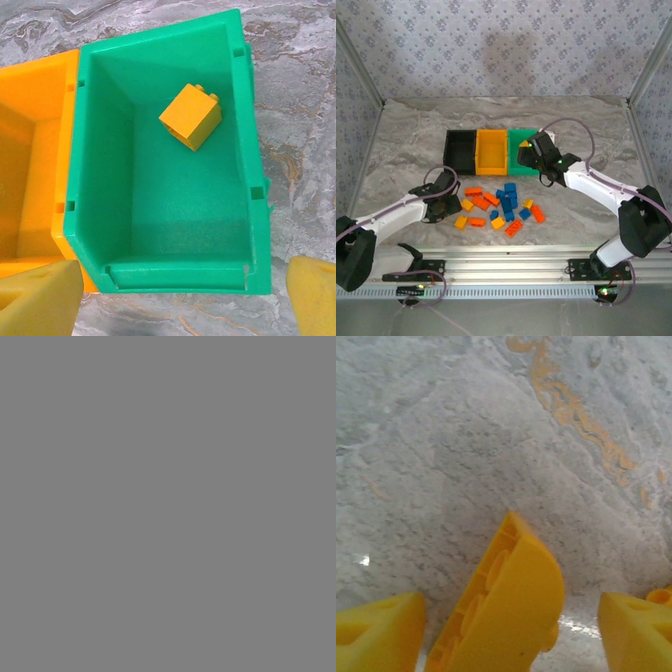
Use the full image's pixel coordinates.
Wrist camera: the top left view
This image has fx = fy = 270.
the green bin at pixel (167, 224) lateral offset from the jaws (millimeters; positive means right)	-13
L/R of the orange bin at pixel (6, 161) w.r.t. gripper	left
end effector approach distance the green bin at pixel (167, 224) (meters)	0.118
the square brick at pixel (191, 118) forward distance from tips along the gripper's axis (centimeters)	14.3
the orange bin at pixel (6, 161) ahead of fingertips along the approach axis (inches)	6.6
